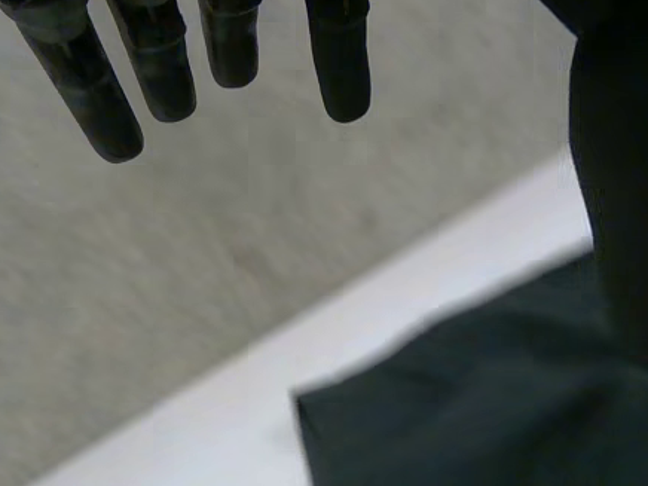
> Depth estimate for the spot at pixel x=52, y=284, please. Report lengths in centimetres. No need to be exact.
around 68 cm
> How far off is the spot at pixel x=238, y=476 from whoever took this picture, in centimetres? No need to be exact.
around 49 cm
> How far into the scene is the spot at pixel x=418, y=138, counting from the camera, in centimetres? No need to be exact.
around 88 cm
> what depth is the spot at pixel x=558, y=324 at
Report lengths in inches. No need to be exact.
around 17 in
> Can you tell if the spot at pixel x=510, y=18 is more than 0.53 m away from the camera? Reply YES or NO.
YES
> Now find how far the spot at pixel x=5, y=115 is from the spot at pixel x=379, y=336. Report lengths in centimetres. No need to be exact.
around 48 cm
